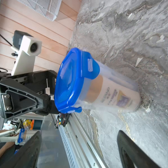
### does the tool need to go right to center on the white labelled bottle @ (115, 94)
yes

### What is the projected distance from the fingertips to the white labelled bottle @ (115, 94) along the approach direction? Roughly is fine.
2 in

